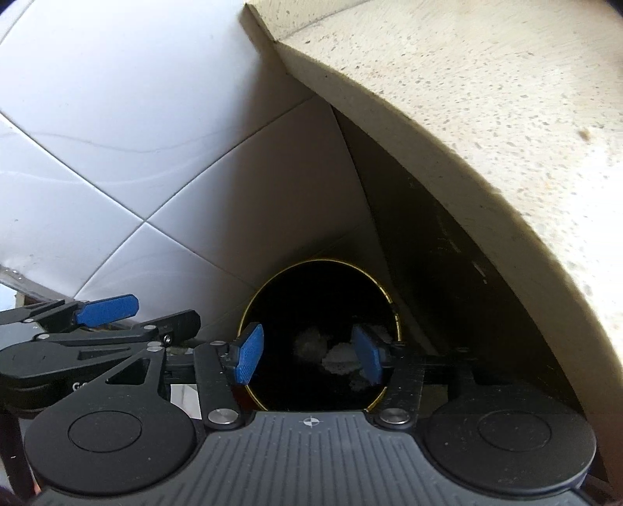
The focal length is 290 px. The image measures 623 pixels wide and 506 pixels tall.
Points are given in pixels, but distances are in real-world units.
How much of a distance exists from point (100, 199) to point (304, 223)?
27.1 cm

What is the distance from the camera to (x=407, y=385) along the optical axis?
0.232 feet

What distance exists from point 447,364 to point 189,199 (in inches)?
11.30

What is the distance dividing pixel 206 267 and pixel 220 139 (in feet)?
0.62

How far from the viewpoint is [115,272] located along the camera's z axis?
0.30 m

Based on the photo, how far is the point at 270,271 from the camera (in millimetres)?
463

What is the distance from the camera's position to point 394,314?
35.9 cm

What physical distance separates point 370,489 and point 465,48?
194 mm

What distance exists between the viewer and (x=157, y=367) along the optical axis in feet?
0.25

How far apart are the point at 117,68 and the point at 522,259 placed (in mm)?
274

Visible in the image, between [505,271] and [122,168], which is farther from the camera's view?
[122,168]

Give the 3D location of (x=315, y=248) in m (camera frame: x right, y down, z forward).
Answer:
(0.002, -0.029, 0.473)

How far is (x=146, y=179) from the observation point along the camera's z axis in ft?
0.79

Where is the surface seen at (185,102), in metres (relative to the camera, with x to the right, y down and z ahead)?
(-0.110, -0.139, 0.204)

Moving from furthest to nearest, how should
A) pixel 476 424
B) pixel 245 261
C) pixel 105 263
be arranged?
pixel 245 261 > pixel 105 263 > pixel 476 424

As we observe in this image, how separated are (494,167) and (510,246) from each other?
27 mm

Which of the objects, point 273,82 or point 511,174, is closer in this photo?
point 511,174

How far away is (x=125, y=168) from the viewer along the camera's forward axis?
21.9cm

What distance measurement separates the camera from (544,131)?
7.6cm

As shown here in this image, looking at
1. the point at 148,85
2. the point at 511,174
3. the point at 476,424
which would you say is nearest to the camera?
the point at 476,424

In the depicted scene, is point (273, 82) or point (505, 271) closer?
point (505, 271)

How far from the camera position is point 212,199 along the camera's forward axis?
30.1 centimetres

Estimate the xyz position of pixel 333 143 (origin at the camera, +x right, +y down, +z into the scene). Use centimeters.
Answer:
(2.2, -14.3, 31.7)
